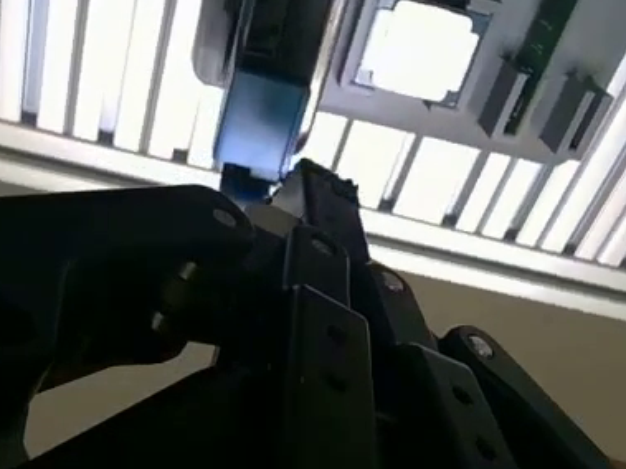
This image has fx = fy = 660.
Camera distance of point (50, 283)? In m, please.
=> Approximately 0.080 m.
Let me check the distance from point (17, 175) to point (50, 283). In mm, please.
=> They're about 320 mm apart.
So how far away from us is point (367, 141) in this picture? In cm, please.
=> I'd say 35.9 cm.
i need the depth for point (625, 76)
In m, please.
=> I'd estimate 0.341 m.
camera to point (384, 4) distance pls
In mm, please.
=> Maybe 304 mm.
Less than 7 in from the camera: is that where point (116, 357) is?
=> Yep.
